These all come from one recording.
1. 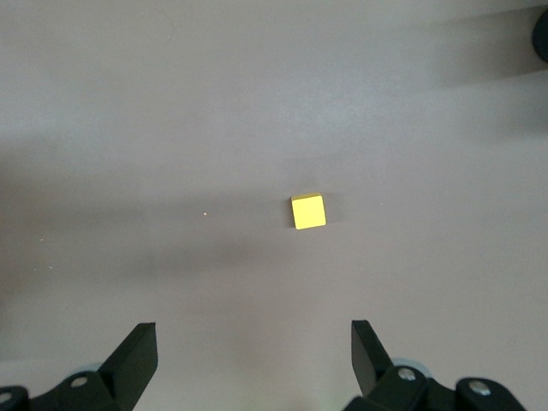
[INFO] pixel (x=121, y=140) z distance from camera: 22.7 in
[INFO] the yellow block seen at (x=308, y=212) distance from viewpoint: 21.4 in
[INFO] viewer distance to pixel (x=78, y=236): 24.0 in
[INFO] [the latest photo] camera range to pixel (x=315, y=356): 25.2 in
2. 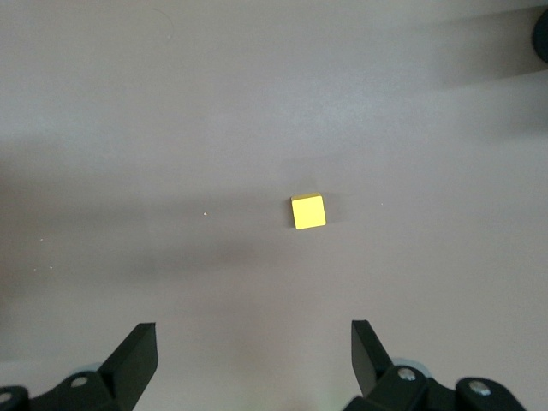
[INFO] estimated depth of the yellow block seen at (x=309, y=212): 21.4 in
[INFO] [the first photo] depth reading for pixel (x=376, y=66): 21.2 in
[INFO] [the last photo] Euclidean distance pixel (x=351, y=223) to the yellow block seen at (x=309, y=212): 3.7 in
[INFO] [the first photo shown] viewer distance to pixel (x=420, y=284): 23.8 in
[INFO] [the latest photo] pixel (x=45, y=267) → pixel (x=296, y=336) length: 19.6 in
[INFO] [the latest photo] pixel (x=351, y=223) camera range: 23.2 in
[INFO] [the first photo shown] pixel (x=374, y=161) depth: 22.4 in
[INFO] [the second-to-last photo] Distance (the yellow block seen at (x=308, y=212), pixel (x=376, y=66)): 10.4 in
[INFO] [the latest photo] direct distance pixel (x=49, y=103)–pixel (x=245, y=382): 24.8 in
